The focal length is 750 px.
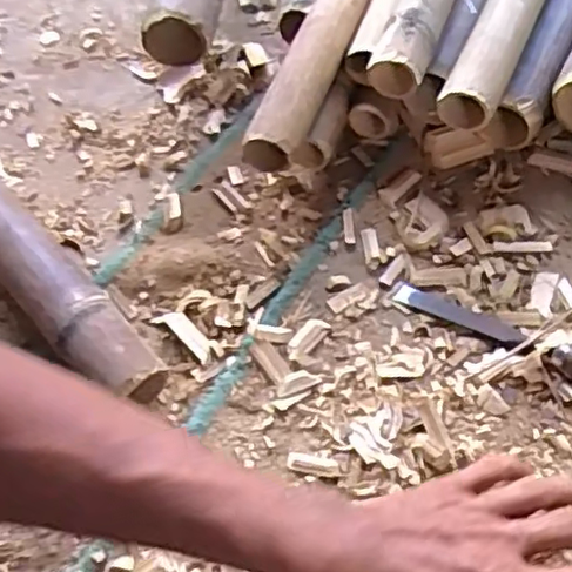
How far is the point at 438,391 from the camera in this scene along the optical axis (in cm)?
59.1

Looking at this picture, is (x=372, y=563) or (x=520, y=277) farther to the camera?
(x=520, y=277)

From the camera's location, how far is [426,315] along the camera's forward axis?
62.4 cm

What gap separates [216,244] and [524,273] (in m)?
0.269

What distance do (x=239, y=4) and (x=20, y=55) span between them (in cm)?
22.6

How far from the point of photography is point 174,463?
38.1cm

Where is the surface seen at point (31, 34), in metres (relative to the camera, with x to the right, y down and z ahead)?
(-0.254, -0.258, 0.792)

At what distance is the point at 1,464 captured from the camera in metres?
0.363

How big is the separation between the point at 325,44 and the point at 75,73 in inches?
10.76

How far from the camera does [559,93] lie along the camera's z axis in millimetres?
633

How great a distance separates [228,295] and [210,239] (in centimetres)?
5.6

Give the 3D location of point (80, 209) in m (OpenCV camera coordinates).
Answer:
(-0.178, -0.070, 0.695)

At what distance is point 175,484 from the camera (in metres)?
0.375

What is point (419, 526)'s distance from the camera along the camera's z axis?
16.02 inches

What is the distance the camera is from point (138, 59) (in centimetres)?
76.5

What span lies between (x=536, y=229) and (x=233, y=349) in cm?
28.6

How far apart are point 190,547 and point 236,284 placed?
0.953ft

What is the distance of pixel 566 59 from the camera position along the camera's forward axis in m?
0.638

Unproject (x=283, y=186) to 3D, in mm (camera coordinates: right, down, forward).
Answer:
(0, -93, 691)
